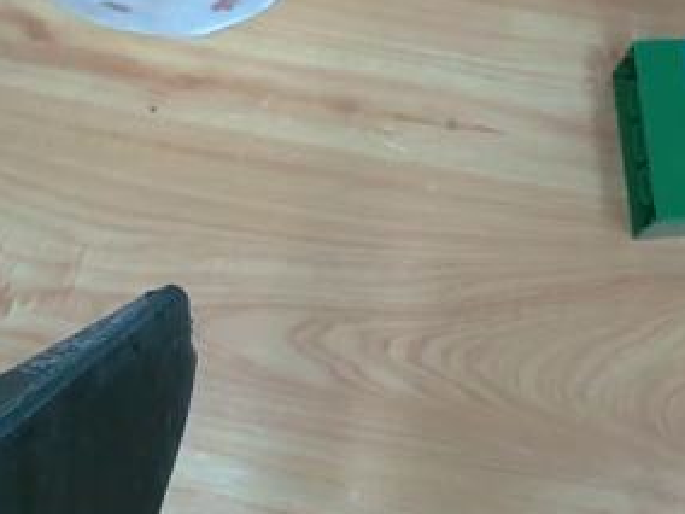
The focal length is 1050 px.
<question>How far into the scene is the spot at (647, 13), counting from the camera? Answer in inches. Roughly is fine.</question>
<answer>15 in.</answer>
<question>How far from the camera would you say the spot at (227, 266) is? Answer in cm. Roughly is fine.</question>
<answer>36 cm.</answer>
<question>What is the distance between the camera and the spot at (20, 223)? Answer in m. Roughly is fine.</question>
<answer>0.36 m.</answer>
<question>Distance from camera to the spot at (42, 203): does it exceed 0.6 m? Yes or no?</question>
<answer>No.</answer>
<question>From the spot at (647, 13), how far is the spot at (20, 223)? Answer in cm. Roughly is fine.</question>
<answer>23 cm.</answer>
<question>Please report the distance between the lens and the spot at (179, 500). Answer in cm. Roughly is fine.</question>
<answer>35 cm.</answer>
